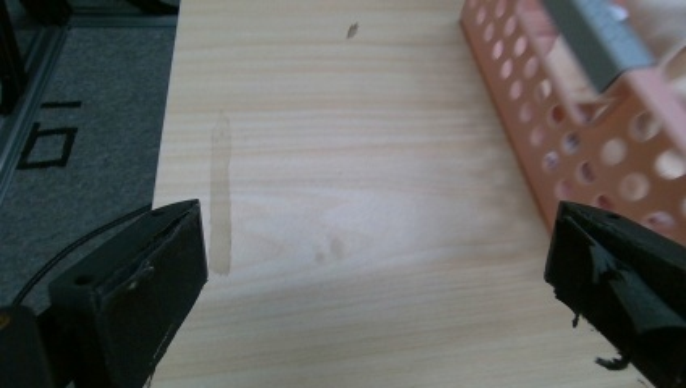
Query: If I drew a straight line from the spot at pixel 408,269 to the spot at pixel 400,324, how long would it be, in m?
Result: 0.025 m.
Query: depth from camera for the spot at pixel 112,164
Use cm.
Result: 87.2 cm.
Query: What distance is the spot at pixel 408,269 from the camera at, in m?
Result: 0.161 m.
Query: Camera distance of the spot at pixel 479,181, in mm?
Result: 185 mm.
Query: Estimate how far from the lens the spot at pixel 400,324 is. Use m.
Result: 0.150 m.
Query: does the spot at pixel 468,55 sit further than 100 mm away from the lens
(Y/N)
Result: Y.
